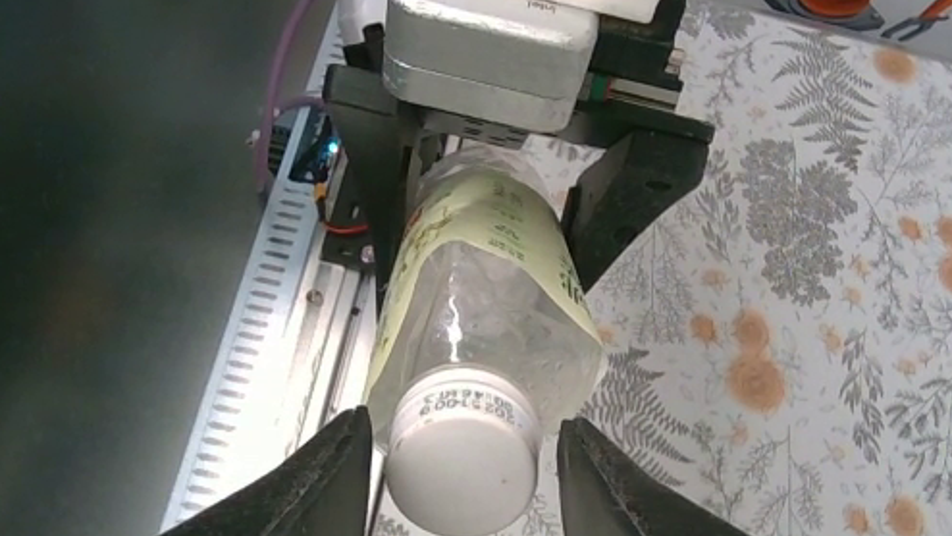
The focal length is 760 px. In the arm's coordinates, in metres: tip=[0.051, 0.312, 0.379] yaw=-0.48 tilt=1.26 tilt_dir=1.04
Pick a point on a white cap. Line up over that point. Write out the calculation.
White cap: pixel (465, 428)
Spot straight below the gripper: (463, 431)
Offset right in the picture: about -0.001 m
Offset up in the picture: about -0.002 m
Picture right, in the arm's axes = (cos(yaw), sin(yaw)) = (cos(-0.48), sin(-0.48)) = (0.887, -0.462)
Picture up, in the arm's axes = (-sin(yaw), cos(yaw)) = (0.462, 0.887)
Move = offset right * picture right + offset up * picture up = -0.001 * (0.887, -0.462) + (-0.002) * (0.462, 0.887) = (-0.002, -0.001) m
Target = tip + move = (0.051, 0.312) + (-0.002, -0.001) = (0.049, 0.311) m
Length of the move = sqrt((-0.002)^2 + (-0.001)^2) = 0.002 m
Lined up to begin with (within 0.02 m)? 0.002 < 0.02, so yes
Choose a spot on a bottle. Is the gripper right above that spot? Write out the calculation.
Bottle: pixel (488, 346)
Spot straight below the gripper: (463, 431)
Offset right in the picture: about 0.007 m
Offset up in the picture: about 0.022 m
Picture right, in the arm's axes = (cos(yaw), sin(yaw)) = (cos(-0.48), sin(-0.48)) = (0.887, -0.462)
Picture up, in the arm's axes = (-sin(yaw), cos(yaw)) = (0.462, 0.887)
Move = offset right * picture right + offset up * picture up = 0.007 * (0.887, -0.462) + 0.022 * (0.462, 0.887) = (0.016, 0.016) m
Target = tip + move = (0.051, 0.312) + (0.016, 0.016) = (0.067, 0.328) m
Length of the move = sqrt(0.016^2 + 0.016^2) = 0.023 m
Lined up (within 0.02 m)? 0.023 >= 0.02, so no
